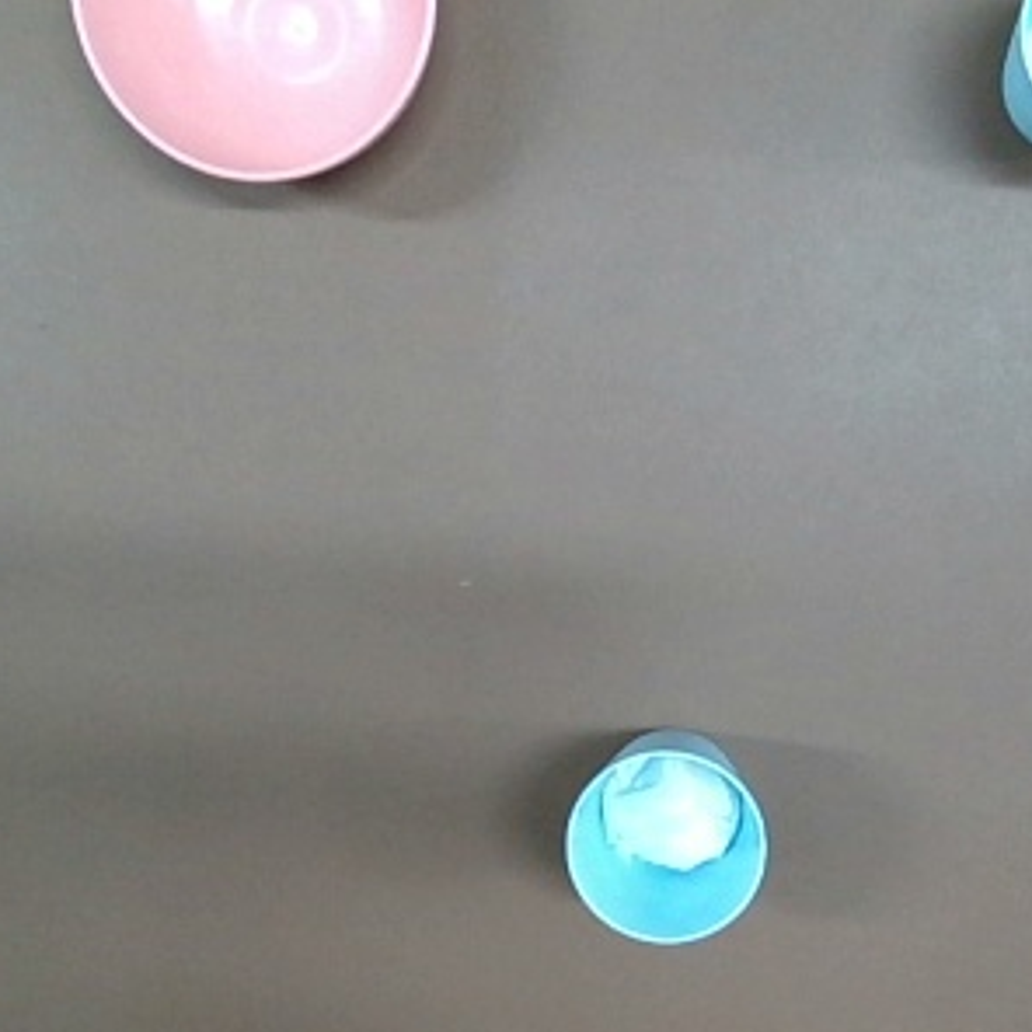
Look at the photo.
[INFO] width across the cup at [667, 824]: 8 cm
